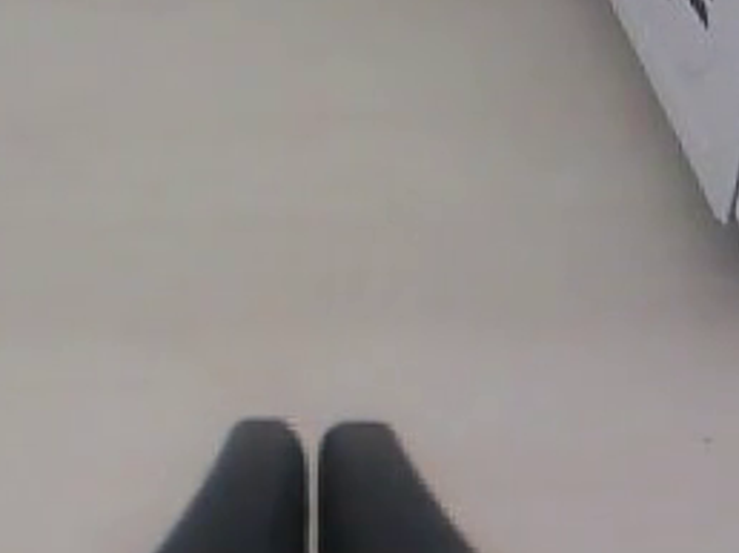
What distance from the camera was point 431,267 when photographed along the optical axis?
437 millimetres

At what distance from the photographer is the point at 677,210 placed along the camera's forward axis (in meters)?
0.464

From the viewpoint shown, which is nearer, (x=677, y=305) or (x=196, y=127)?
(x=677, y=305)

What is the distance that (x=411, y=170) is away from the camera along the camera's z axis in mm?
481

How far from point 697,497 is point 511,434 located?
0.050 m

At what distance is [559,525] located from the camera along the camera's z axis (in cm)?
35.4

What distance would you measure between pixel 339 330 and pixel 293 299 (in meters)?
0.020

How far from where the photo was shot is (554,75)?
53.3cm

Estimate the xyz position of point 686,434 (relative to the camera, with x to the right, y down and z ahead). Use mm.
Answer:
(84, 42, 380)

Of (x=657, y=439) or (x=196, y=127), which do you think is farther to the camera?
(x=196, y=127)

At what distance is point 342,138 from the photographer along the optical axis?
0.497m

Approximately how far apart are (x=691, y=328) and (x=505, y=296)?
0.055 metres

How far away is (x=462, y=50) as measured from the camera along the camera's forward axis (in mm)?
549

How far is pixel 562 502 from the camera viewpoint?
36.0 cm

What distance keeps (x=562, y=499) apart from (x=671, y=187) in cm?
15.1

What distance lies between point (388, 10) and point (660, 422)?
254mm

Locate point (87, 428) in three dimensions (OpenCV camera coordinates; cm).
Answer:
(-7.6, 4.1, 37.9)

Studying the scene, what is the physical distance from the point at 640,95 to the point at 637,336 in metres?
0.140

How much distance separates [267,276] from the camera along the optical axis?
434 mm

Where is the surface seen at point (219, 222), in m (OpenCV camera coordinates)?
(-0.049, -0.018, 0.455)
